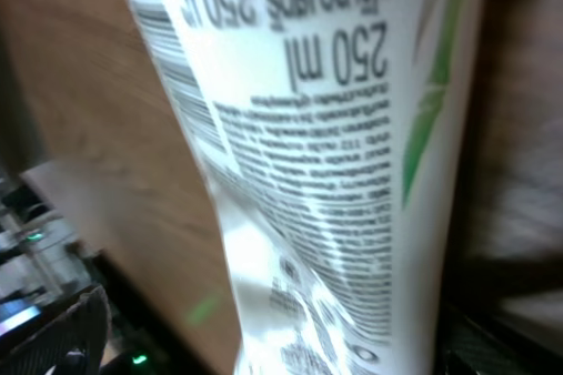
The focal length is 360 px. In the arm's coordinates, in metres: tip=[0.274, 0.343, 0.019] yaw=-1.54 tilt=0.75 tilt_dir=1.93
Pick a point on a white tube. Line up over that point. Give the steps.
White tube: at (313, 63)
Where the gripper would land: (330, 239)
Error right in the picture ~ 0.008 m, ignoring height (the point only appears left of the landing spot because of the viewpoint)
Error up in the picture ~ 0.066 m
Picture right, in the arm's axes = (cos(yaw), sin(yaw)) = (cos(-1.54), sin(-1.54)) = (0.031, -1.000)
Picture up, in the arm's axes = (-sin(yaw), cos(yaw)) = (1.000, 0.031)
Move = error right * picture right + error up * picture up = 0.008 * (0.031, -1.000) + 0.066 * (1.000, 0.031) = (0.066, -0.006) m
New position = tip + move = (0.274, 0.343) + (0.066, -0.006) = (0.340, 0.337) m
Length of the move = sqrt(0.066**2 + (-0.006)**2) = 0.066 m
Lined up before the move (within 0.02 m)? 0.066 >= 0.02, so no
